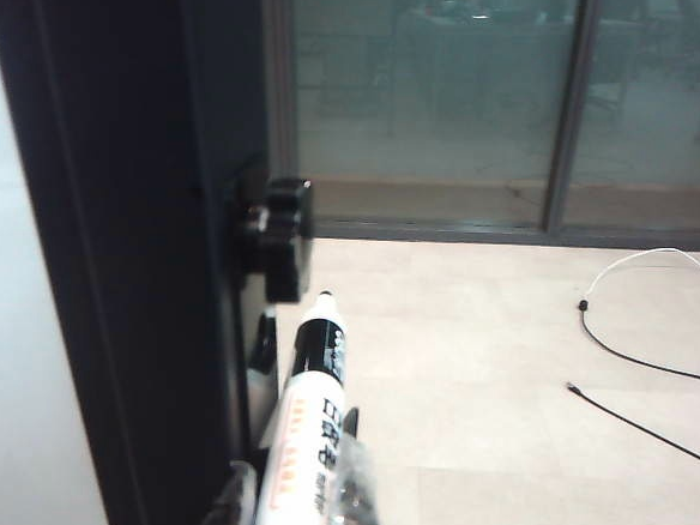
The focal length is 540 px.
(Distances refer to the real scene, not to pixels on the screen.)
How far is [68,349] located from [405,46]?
6.560ft

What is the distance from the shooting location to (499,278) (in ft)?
6.551

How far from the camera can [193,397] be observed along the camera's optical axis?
95mm

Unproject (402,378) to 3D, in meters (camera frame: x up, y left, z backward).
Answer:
(-0.312, -0.141, -1.471)

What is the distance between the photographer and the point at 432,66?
1.954 m

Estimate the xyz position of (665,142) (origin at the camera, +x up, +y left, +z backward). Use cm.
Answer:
(44.6, -117.0, -203.8)

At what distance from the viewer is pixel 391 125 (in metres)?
2.048

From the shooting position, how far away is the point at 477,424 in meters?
1.314

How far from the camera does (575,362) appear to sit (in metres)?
1.551

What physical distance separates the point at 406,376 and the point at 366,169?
93.9 centimetres

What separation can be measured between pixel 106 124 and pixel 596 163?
7.449 ft

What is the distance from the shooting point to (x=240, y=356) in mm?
99

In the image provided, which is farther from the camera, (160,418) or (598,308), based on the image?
(598,308)

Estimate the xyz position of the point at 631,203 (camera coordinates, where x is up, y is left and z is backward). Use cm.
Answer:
(23.1, -109.6, -214.5)

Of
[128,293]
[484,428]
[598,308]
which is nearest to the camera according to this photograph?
[128,293]

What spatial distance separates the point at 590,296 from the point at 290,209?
2007 millimetres

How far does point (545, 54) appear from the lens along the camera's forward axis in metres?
1.928

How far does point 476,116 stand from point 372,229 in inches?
22.90

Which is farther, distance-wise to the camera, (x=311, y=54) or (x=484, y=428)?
(x=311, y=54)

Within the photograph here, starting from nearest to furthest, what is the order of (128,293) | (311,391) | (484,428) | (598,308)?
(128,293)
(311,391)
(484,428)
(598,308)

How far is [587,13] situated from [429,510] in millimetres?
1661

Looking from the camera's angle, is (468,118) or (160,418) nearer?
(160,418)

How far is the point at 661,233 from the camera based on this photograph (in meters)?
2.178
